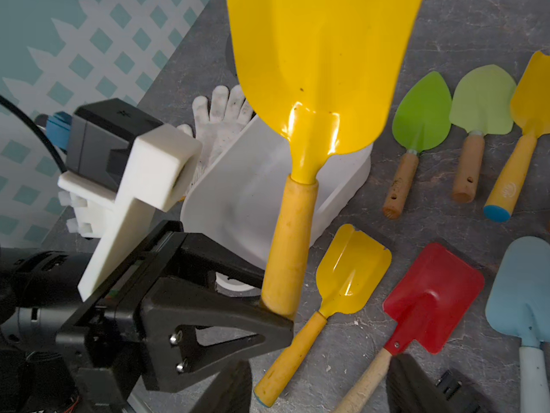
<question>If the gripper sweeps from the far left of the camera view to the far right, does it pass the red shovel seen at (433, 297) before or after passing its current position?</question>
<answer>After</answer>
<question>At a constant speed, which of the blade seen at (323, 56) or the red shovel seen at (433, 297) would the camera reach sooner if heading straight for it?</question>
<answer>The blade</answer>
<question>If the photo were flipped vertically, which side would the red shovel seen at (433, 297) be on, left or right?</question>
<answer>Right</answer>
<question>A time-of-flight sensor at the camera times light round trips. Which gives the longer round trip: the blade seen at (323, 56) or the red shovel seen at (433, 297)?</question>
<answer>The red shovel</answer>
